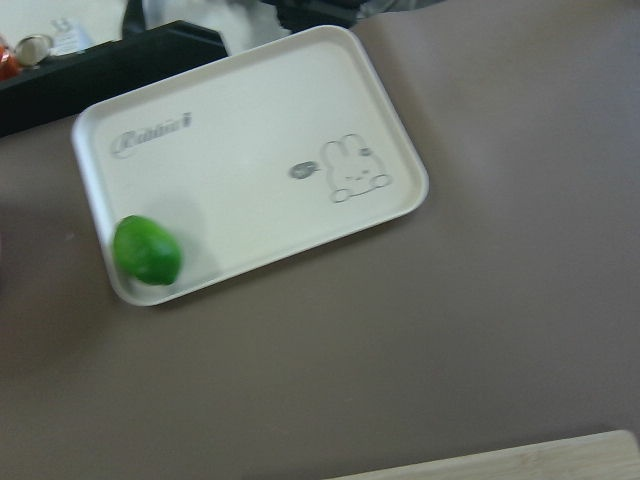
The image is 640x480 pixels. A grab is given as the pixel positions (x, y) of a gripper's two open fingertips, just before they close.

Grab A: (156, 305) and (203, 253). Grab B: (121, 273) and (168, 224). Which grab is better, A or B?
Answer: B

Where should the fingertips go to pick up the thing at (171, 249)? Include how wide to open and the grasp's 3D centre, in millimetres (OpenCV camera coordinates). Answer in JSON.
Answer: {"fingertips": [[124, 283], [178, 226]], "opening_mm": 67, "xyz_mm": [-148, 10, 408]}

